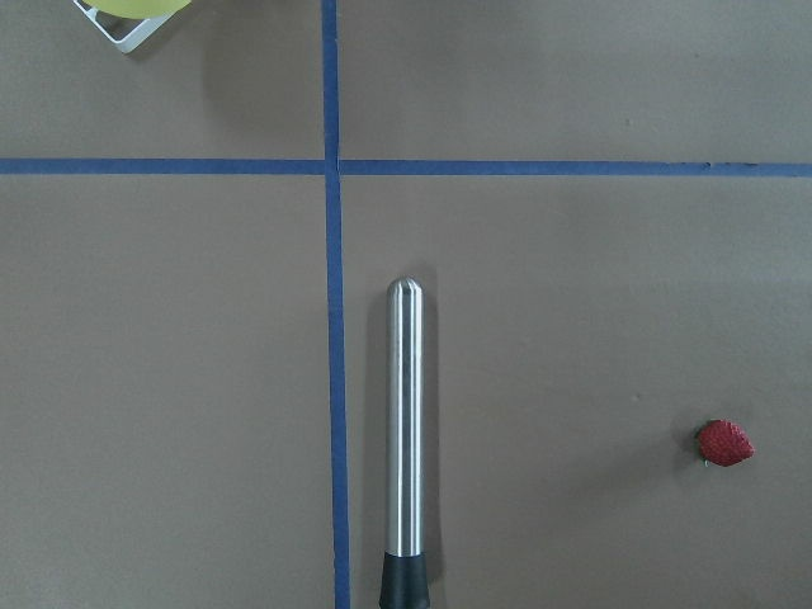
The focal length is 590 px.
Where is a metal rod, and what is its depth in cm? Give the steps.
Pixel: (404, 447)
Endpoints: (404, 278), (404, 556)
Apparent size = 556 - 278 = 278 px
Actual size ≈ 17.3 cm
Depth = focal length * actual size / apparent size = 590 * 17.3 / 278 = 36.7 cm
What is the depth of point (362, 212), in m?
0.386
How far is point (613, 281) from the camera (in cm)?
40.5
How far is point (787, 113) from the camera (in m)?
0.422
